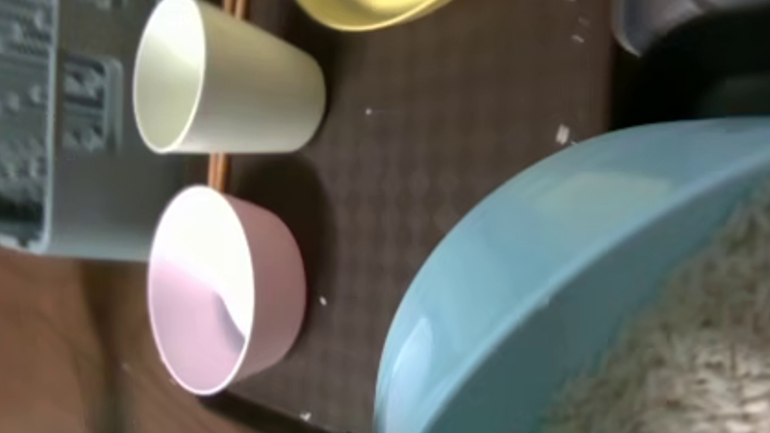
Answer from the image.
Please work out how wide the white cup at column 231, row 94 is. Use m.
I'd say 0.066 m.
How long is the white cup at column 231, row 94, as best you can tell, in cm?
About 9.9 cm.
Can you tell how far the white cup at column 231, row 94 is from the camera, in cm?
Depth: 28.2 cm.
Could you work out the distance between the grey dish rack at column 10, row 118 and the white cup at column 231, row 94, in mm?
Around 584 mm.
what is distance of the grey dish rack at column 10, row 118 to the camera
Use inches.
I'd say 28.4 in.
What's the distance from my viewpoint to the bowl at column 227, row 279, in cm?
I'd estimate 39.8 cm.
